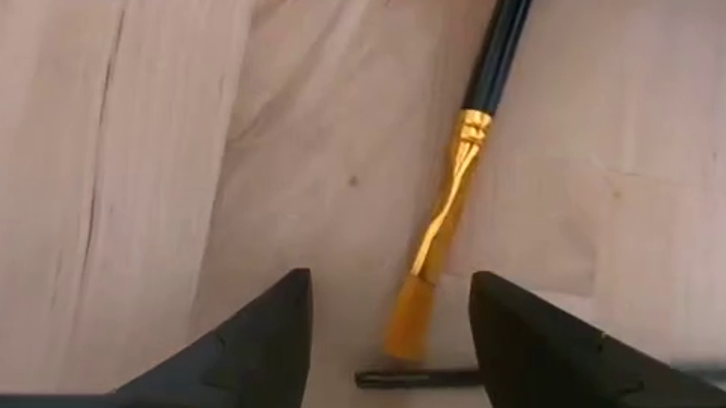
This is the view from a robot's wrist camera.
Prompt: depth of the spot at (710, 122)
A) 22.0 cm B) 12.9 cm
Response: B)

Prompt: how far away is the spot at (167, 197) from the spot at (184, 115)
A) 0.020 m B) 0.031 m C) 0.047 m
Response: A)

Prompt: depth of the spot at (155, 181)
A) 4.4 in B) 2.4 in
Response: A)

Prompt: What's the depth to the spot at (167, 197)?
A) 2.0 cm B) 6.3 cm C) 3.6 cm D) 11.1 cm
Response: D)

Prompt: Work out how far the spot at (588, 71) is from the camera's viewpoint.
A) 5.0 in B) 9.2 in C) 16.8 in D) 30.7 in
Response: A)

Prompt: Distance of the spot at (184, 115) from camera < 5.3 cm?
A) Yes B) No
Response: B)

